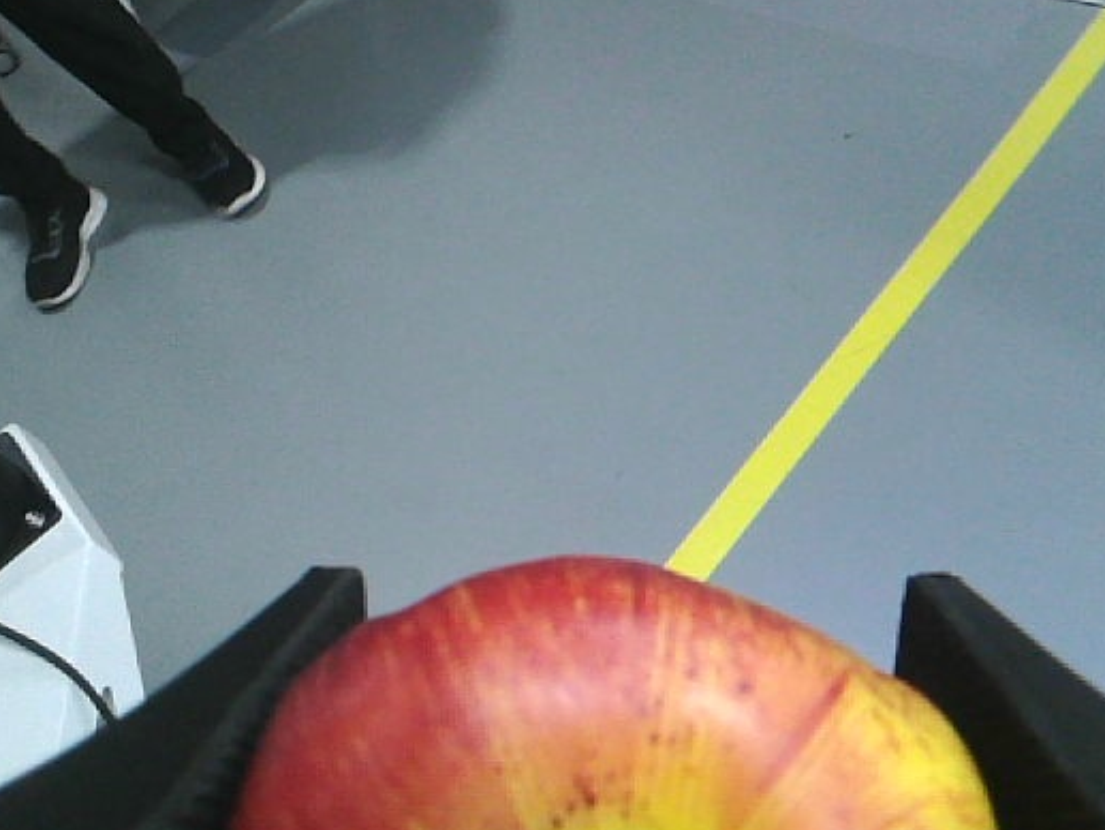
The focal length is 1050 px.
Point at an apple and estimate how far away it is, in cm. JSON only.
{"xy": [578, 743], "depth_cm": 8.6}
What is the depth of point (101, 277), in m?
2.01
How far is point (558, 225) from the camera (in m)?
1.71
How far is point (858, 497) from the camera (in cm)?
125.0
